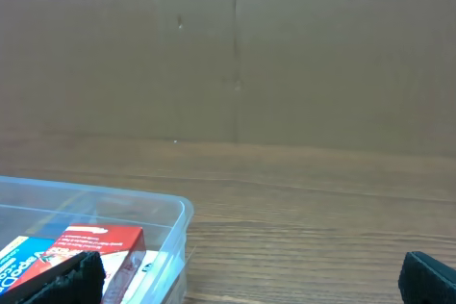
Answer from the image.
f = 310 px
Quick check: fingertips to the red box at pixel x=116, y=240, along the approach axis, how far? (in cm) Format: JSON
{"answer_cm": 14.4}

